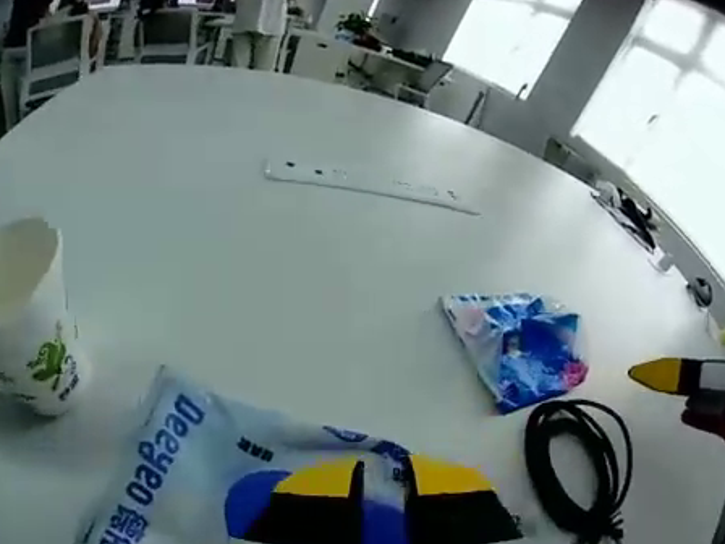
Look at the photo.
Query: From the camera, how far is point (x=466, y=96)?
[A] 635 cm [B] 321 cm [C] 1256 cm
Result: B
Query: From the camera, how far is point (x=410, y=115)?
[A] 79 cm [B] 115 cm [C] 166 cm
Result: A
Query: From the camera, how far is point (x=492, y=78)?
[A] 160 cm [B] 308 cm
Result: B
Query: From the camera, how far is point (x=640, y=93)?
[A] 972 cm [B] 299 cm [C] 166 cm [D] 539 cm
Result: C
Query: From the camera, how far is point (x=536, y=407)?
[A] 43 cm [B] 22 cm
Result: B
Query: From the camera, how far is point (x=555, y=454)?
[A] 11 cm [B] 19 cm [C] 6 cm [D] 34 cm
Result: B
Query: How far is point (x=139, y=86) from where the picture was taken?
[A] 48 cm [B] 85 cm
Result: A
